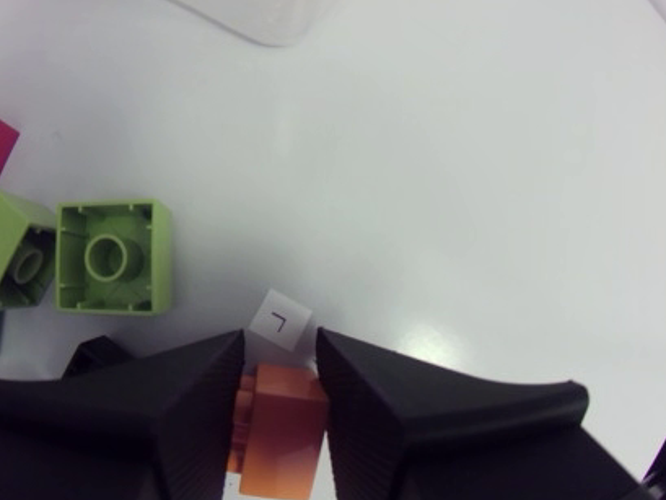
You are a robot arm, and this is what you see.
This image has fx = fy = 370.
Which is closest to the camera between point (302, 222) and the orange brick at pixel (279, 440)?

orange brick at pixel (279, 440)

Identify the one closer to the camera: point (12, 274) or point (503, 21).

point (12, 274)

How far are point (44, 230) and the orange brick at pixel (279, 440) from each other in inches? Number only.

3.6

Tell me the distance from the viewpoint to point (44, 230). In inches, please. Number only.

3.5

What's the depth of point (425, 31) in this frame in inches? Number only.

5.4

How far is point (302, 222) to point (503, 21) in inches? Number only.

5.8

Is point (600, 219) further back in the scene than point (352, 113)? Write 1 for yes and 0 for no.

1

